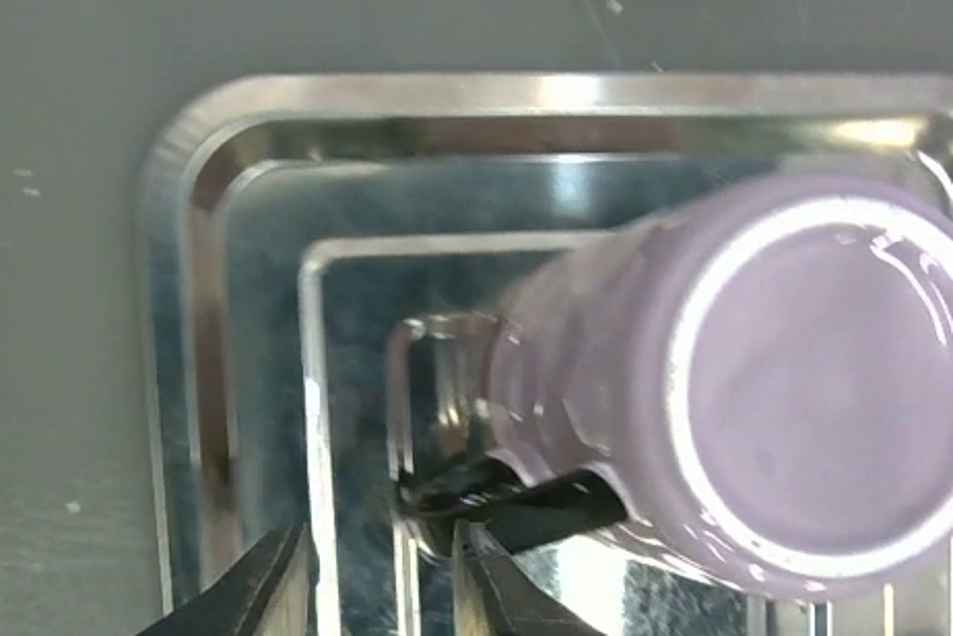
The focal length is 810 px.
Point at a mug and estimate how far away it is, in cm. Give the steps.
Location: (776, 358)
Edges: (738, 587), (760, 179)
Size in the image = sqrt((760 - 738)^2 + (587 - 179)^2) = 409 px
Physical size: about 7.4 cm
Distance from the camera = focal length * physical size / size in the image = 810 * 7.4 / 409 = 14.7 cm
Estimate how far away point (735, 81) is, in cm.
22.2
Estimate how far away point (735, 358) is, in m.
0.142
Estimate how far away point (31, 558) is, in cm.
21.6
